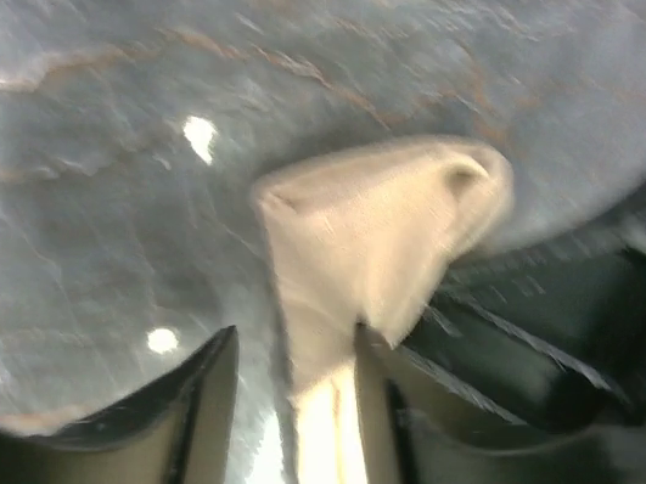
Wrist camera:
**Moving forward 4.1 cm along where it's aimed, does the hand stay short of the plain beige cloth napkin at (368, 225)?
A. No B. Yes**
A

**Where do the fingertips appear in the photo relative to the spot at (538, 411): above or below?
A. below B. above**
B

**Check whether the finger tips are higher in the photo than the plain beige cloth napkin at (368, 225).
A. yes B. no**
B

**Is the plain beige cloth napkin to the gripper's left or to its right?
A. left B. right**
B

